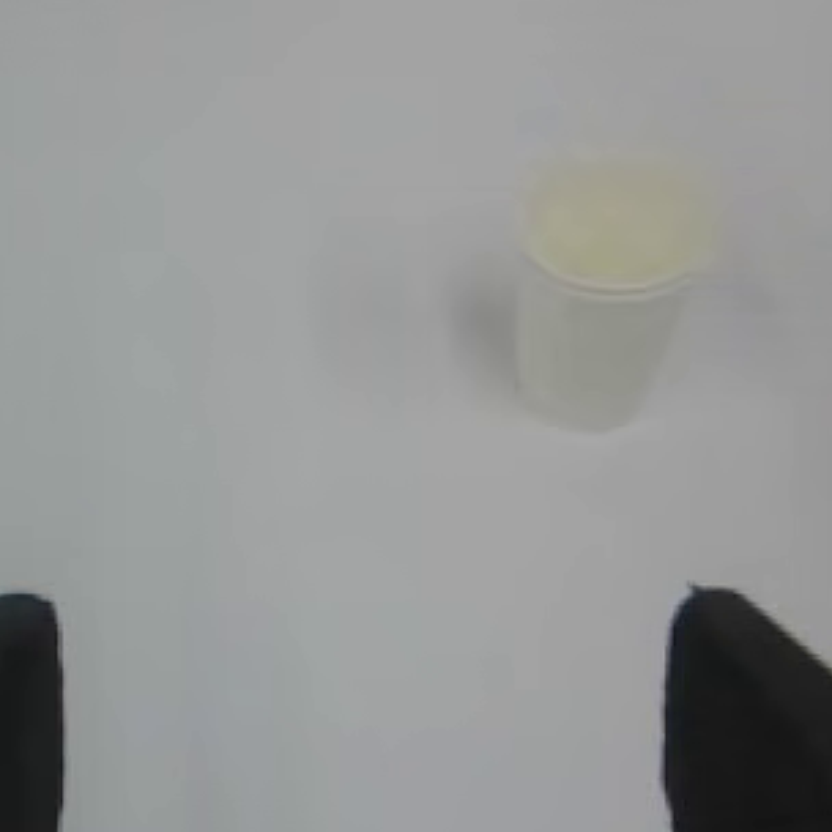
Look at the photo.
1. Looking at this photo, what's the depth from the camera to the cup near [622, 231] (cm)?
~47.7 cm.
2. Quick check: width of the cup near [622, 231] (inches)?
~2.2 in.
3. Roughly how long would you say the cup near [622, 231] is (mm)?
~98 mm.
